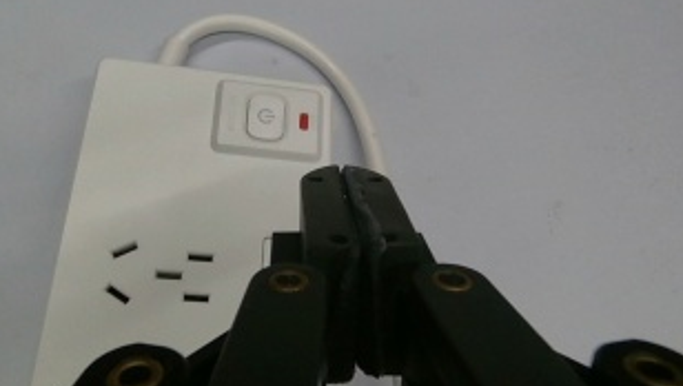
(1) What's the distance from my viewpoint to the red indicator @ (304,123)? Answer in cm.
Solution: 17.6cm
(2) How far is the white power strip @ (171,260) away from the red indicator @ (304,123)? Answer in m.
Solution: 0.067m
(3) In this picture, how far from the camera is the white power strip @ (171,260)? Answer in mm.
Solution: 149mm
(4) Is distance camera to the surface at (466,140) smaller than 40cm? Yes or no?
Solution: yes
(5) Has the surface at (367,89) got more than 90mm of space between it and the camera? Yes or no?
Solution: yes
